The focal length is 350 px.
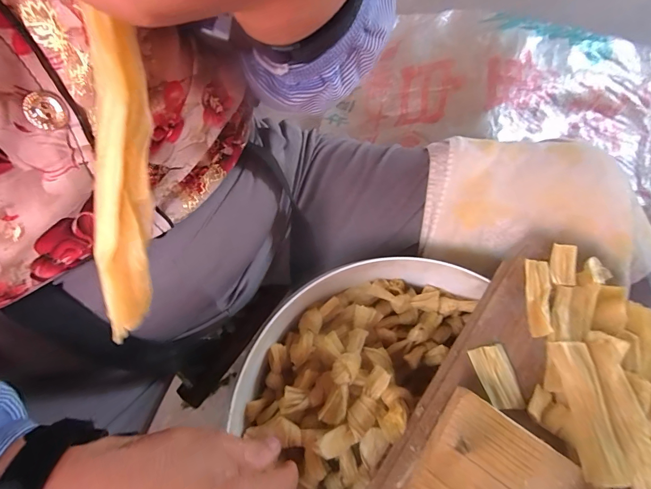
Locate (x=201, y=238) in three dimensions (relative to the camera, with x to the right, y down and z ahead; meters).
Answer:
(-0.088, -0.004, 0.249)

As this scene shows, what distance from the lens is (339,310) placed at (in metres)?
0.364

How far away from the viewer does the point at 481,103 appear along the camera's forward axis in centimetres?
56.6

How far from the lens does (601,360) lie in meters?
0.259

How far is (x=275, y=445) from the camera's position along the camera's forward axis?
0.261 m

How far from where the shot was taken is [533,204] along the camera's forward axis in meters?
0.331

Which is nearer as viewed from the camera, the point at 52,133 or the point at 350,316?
the point at 52,133

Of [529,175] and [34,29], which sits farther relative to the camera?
[529,175]

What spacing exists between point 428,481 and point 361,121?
1.994ft

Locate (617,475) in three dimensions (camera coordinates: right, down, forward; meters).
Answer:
(0.189, 0.149, 0.225)

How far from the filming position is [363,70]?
21.4 cm

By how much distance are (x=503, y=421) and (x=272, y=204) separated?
0.238 meters

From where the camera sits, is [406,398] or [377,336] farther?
[377,336]

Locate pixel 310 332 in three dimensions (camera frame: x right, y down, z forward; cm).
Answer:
(-1.4, 8.6, 34.3)

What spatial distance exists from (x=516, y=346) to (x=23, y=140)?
336mm

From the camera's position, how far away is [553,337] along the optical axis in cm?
27.4

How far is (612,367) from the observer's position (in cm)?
25.4

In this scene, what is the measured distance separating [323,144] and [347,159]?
40 millimetres

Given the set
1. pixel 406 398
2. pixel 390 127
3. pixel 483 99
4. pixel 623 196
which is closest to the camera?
pixel 406 398

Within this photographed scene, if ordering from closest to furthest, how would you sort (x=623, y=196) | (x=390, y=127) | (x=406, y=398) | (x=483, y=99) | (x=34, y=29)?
(x=34, y=29) < (x=406, y=398) < (x=623, y=196) < (x=483, y=99) < (x=390, y=127)

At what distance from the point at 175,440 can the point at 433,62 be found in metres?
0.695

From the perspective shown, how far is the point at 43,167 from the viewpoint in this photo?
15.0cm

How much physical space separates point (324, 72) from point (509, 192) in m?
0.224
